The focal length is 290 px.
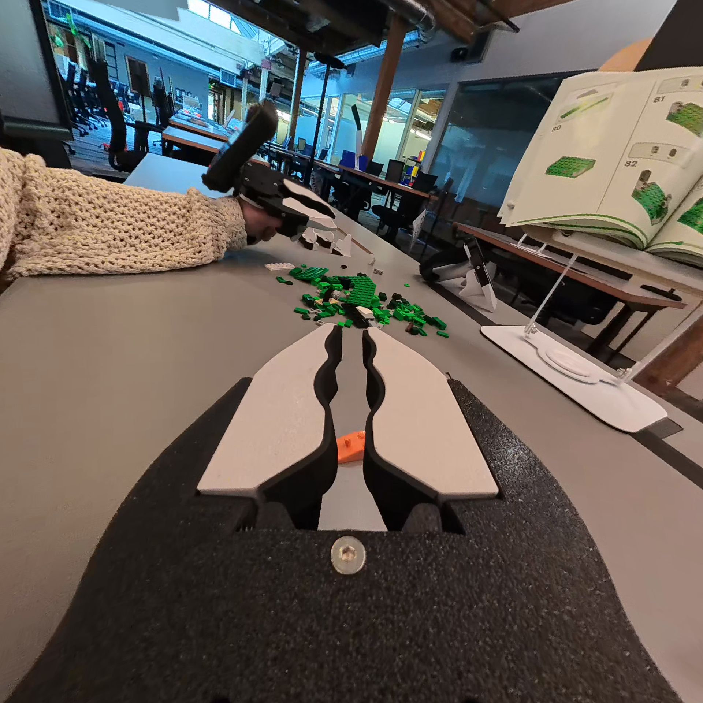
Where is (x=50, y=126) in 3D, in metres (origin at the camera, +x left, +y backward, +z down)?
(0.548, -0.537, -0.409)

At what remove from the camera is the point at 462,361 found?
1.206 feet

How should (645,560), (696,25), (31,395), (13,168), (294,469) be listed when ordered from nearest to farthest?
(294,469), (31,395), (645,560), (13,168), (696,25)

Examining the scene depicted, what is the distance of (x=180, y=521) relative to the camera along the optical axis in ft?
0.19

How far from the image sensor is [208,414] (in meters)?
0.08

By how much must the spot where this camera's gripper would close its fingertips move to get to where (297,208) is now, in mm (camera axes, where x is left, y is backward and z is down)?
(76, -272, -191)

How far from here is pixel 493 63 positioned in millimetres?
4245

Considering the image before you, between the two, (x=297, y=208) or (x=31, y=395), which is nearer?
(x=31, y=395)

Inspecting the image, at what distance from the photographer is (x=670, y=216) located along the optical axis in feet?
1.06

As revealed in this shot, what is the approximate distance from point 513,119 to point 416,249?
7.089 feet

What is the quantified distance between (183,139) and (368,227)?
122.19 inches

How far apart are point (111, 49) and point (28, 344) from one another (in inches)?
303.35

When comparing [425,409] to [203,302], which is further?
[203,302]

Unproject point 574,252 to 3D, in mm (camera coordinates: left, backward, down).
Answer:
(-290, -384, -129)

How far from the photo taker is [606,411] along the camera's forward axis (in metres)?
0.35

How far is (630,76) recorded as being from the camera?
1.101 feet

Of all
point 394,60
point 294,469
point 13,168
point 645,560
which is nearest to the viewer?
point 294,469

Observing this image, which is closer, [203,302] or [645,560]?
[645,560]

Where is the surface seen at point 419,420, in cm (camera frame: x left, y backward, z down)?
(-1.9, -8.0, 1.9)

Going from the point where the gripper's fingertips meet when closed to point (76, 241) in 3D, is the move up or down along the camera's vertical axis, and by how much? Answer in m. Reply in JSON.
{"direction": "up", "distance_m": 0.103}

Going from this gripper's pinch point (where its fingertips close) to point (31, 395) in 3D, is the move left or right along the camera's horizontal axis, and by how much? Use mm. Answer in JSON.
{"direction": "left", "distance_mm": 193}

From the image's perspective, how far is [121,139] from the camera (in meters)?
2.39

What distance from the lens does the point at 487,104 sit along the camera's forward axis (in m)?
4.49

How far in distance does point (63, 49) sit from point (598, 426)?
7740mm

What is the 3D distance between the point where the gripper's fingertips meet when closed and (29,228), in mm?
364

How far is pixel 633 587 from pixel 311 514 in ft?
0.67

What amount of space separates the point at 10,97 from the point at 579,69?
16.790 ft
